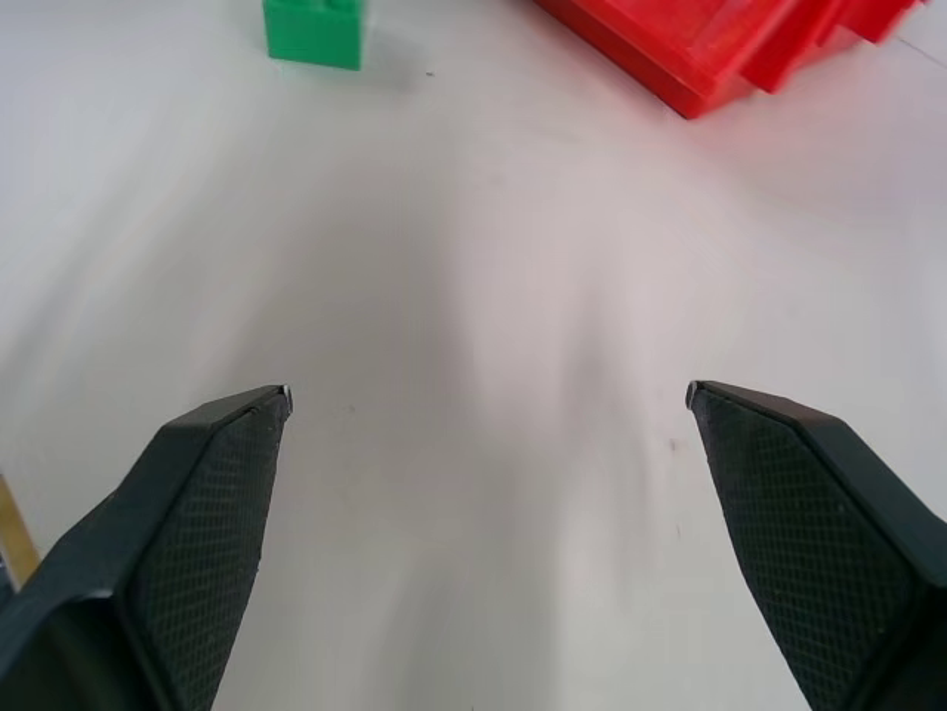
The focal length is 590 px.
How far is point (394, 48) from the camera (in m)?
0.22
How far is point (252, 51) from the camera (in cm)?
20.7
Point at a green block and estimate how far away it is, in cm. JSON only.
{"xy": [314, 28], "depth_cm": 19.4}
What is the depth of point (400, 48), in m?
0.22
